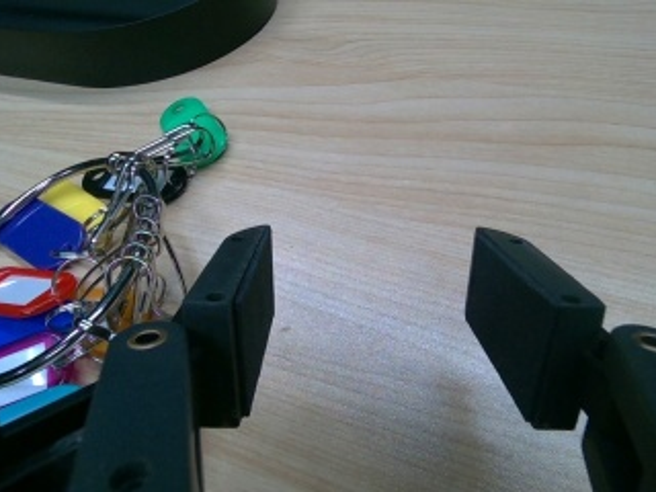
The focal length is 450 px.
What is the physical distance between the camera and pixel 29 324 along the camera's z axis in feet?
0.451

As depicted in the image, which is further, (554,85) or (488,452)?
(554,85)

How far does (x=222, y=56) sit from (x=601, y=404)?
233 mm

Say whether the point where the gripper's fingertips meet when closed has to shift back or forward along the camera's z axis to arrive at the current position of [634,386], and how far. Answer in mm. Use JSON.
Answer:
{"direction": "back", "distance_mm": 54}

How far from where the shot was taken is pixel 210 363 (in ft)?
0.239

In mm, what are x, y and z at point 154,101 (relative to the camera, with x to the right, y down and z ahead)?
(-85, -71, 219)

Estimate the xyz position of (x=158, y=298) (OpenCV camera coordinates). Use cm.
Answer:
(-5.3, 1.6, 14.1)

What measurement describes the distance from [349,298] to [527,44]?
163 mm

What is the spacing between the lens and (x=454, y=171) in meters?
0.168

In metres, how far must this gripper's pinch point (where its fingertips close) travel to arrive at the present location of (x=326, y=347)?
0.032

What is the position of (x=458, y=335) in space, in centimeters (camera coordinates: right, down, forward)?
(3.8, 2.6, 12.9)

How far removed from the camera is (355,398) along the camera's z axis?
121 millimetres

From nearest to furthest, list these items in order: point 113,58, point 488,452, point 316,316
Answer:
point 488,452, point 316,316, point 113,58

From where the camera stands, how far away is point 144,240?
132mm

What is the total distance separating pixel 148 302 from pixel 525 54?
0.197m

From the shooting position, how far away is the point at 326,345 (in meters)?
0.132

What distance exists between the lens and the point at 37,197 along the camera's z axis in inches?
6.94

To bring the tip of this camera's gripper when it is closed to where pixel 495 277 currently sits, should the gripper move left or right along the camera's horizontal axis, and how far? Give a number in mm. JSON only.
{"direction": "right", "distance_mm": 23}

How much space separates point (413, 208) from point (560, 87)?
95 millimetres

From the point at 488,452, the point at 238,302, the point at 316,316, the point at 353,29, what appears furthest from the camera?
the point at 353,29

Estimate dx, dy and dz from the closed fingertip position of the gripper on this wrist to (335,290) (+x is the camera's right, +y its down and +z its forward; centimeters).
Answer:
(-0.8, 0.8, 3.1)

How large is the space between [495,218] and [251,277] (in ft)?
0.332

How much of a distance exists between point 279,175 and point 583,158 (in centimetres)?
11.6

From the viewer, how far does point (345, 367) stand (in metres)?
0.127

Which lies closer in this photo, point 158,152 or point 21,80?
point 158,152

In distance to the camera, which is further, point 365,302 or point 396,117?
point 396,117

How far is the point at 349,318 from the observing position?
0.136 m
